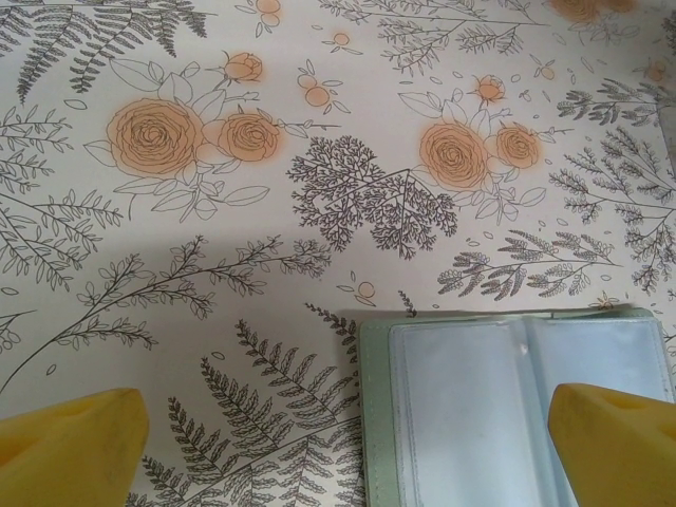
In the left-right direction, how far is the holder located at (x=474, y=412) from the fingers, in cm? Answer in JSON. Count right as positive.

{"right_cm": 5.5}

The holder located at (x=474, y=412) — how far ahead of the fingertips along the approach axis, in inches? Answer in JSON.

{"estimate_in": 2.3}

